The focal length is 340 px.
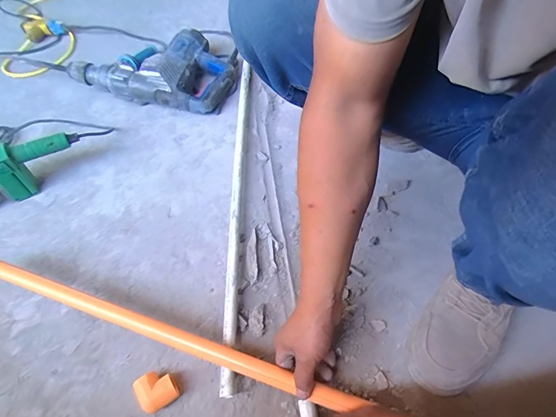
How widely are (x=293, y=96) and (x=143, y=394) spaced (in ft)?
1.482

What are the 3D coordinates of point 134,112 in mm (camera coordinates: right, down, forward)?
(-368, -246, 867)

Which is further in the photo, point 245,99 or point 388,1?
point 245,99

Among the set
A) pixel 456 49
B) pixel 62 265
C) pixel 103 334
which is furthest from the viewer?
pixel 62 265

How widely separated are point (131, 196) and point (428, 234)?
607 mm

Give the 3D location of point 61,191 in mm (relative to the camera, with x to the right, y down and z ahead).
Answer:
(-463, -37, 723)

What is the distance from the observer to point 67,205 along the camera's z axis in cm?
70.3

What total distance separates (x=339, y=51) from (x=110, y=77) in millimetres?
722

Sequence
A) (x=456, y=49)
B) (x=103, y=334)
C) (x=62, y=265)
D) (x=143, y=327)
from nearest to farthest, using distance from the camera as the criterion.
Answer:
1. (x=456, y=49)
2. (x=143, y=327)
3. (x=103, y=334)
4. (x=62, y=265)

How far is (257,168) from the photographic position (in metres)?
0.744

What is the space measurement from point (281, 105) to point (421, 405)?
2.286ft

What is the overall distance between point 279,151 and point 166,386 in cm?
52.0

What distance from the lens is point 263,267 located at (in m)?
0.604

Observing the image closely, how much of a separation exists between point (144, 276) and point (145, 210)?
0.148m

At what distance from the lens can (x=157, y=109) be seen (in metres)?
0.887

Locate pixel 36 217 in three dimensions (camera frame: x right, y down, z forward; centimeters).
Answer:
(-49.0, 1.7, 68.8)

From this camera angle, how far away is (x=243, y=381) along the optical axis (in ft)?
1.660

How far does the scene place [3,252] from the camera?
2.114 ft

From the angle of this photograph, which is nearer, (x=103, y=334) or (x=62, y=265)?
(x=103, y=334)

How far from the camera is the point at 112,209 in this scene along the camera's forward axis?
696 millimetres

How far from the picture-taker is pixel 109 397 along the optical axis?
49.9 cm

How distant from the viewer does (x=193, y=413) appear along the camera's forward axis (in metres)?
0.485

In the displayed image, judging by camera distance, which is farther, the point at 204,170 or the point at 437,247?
the point at 204,170
